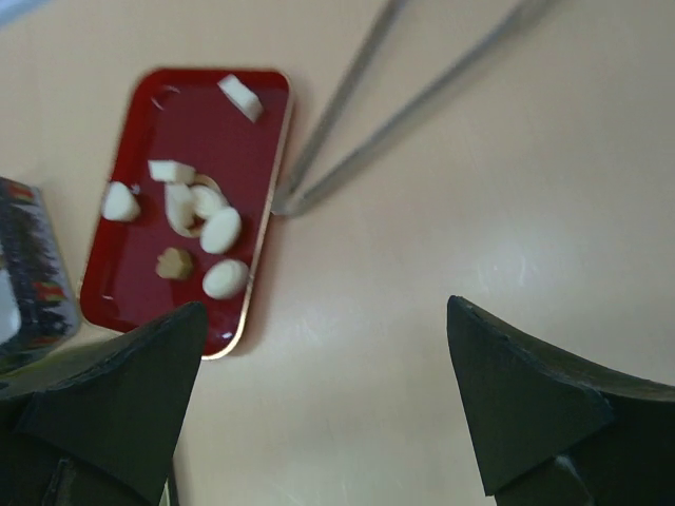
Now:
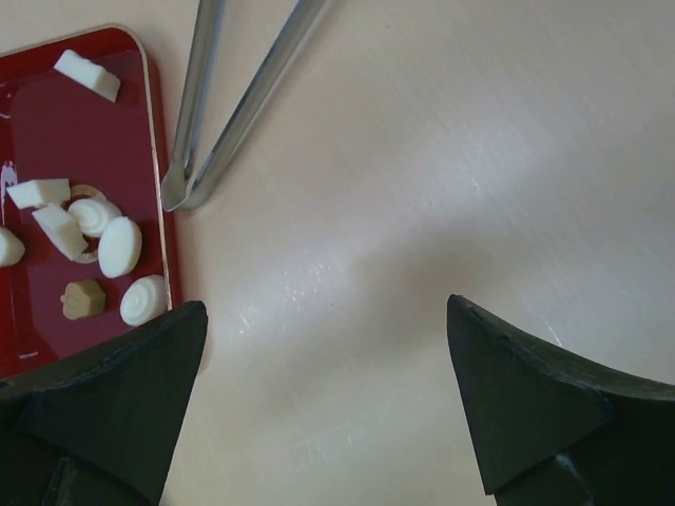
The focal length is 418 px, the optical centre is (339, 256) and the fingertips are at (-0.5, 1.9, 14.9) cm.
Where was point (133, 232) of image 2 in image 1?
[236, 222]
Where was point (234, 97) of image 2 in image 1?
[348, 146]
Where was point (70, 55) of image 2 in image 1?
[233, 79]
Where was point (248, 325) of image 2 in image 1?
[305, 328]
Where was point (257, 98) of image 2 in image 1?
[368, 150]
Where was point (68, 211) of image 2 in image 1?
[191, 192]
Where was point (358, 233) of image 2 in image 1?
[418, 277]
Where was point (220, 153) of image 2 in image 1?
[327, 182]
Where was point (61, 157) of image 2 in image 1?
[196, 150]
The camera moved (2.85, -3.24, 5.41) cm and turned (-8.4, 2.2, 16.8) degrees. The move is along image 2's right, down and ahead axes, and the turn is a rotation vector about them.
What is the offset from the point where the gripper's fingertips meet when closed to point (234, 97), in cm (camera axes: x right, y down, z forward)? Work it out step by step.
In image 1: (348, 146)
Lens distortion: small
Corrected for the turn = (348, 146) rotated by (8.4, -2.2, -16.8) degrees = (289, 83)
Disparity in x = 289 - 234 = 55 px
Pixels from centre = 289 - 339 = -50 px
Depth = (focal length × move right - pixels from centre × move ahead) / disparity = (418 × 2.85 - (-50) × 5.41) / 55 = (1191.3 - (-270.5)) / 55 = 1461.8 / 55 = 26.6 cm
Right of the camera = (x - centre x) × depth / focal length = (234 - 339) × 26.6 / 418 = -6.7 cm
Down from the camera = (y - centre y) × depth / focal length = (97 - 256) × 26.6 / 418 = -10.1 cm
From the fingertips = (right, down, depth) - fingertips = (-6.7, -10.1, 26.6) - (-0.5, 1.9, 14.9) = (-6.2, -12.0, 11.7) cm
Between the fingers? no
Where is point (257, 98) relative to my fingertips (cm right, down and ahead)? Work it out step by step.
In image 1: (368, 150)
Lens distortion: small
Corrected for the turn = (368, 150) rotated by (8.4, -2.2, -16.8) degrees = (310, 81)
Disparity in x = 310 - 257 = 53 px
Pixels from centre = 310 - 339 = -29 px
Depth = (focal length × move right - pixels from centre × move ahead) / disparity = (418 × 2.85 - (-29) × 5.41) / 53 = (1191.3 - (-156.89)) / 53 = 1348.19 / 53 = 25.4 cm
Right of the camera = (x - centre x) × depth / focal length = (257 - 339) × 25.4 / 418 = -5.0 cm
Down from the camera = (y - centre y) × depth / focal length = (98 - 256) × 25.4 / 418 = -9.6 cm
From the fingertips = (right, down, depth) - fingertips = (-5.0, -9.6, 25.4) - (-0.5, 1.9, 14.9) = (-4.5, -11.5, 10.5) cm
Between the fingers? no
